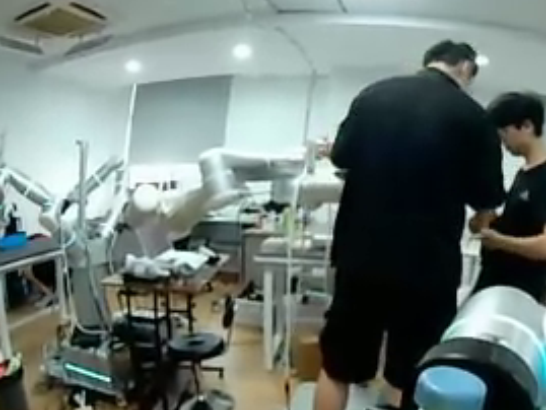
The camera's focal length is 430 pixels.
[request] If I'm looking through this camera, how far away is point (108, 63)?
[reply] approx. 476.5 cm
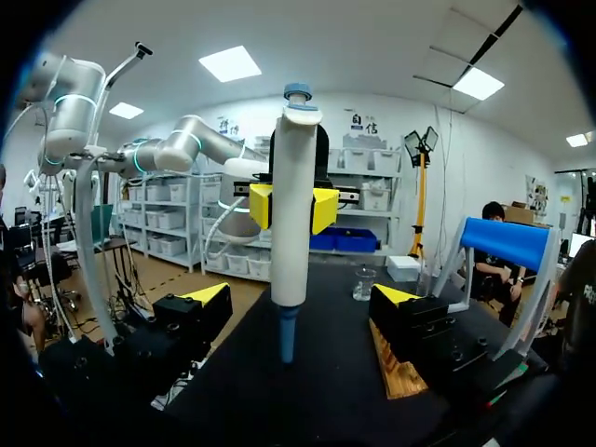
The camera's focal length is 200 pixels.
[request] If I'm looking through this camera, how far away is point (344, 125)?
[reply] approx. 239.1 cm
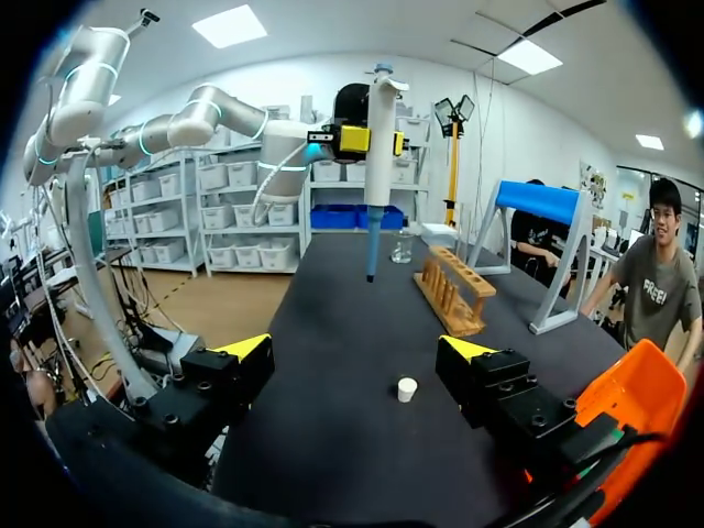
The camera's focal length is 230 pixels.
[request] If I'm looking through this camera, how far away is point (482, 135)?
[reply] approx. 233.5 cm
